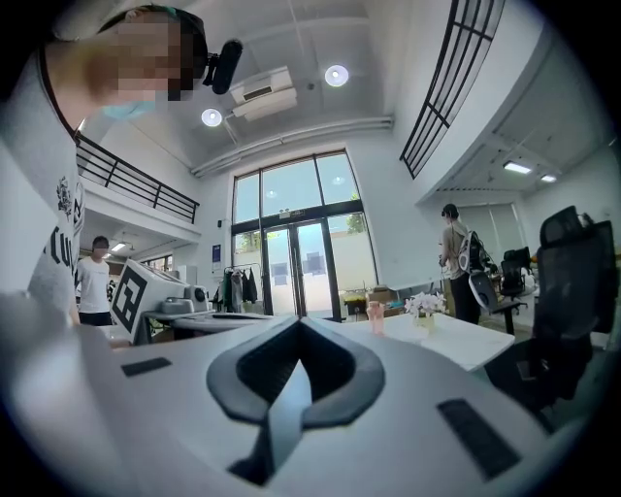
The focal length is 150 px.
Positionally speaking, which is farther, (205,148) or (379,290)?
(205,148)

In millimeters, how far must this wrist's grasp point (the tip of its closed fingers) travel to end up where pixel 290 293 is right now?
3368

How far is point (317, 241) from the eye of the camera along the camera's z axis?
340.5 centimetres

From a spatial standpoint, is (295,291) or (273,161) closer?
(295,291)

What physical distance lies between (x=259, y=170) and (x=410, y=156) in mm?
4040

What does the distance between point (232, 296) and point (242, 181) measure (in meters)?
3.408

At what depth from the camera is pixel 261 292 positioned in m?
3.330

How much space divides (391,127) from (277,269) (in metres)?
4.870

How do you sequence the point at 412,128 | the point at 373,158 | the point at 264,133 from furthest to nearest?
the point at 264,133 > the point at 373,158 > the point at 412,128

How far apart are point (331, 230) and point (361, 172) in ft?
5.221

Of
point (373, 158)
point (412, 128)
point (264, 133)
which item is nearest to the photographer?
point (412, 128)

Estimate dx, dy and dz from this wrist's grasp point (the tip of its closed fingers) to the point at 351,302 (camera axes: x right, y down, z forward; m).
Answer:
(0.947, 1.011, 2.598)

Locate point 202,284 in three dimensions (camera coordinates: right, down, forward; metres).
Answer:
(-2.737, 0.993, 3.450)

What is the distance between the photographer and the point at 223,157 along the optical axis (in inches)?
139.98

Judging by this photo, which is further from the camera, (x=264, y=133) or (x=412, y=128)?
(x=264, y=133)

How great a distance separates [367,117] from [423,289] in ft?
13.933

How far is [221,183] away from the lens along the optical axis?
12.907ft

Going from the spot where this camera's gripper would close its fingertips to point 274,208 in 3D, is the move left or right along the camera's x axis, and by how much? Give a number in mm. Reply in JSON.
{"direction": "left", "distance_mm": 770}

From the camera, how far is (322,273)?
326.1 cm

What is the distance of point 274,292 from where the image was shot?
3.390 m

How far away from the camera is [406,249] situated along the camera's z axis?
8.629ft

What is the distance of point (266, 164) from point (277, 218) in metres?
1.814

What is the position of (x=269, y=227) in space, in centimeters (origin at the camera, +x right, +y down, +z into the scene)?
(-87.2, -51.9, 363.3)

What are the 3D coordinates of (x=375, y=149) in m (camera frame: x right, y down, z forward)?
(1.865, -2.562, 3.141)

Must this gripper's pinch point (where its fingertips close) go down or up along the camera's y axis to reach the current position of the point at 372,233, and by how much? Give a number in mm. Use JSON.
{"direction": "up", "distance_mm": 361}

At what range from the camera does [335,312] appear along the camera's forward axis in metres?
3.020

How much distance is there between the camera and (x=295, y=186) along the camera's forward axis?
146.68 inches
